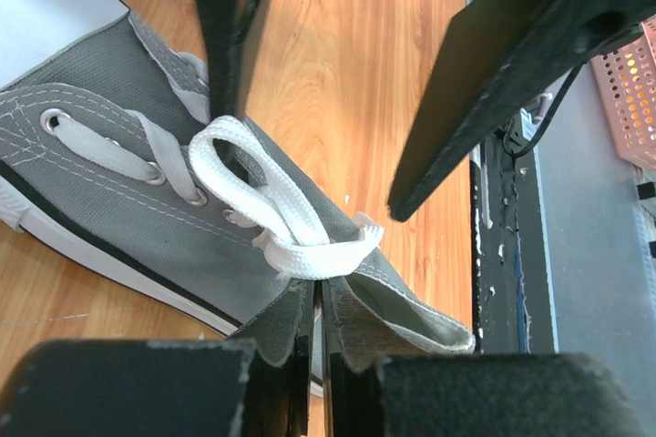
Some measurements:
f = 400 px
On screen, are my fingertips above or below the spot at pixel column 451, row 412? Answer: above
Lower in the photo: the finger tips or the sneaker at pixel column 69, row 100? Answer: the finger tips
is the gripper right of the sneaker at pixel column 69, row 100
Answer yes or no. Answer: yes
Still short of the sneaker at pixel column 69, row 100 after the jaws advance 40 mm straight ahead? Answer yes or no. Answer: no
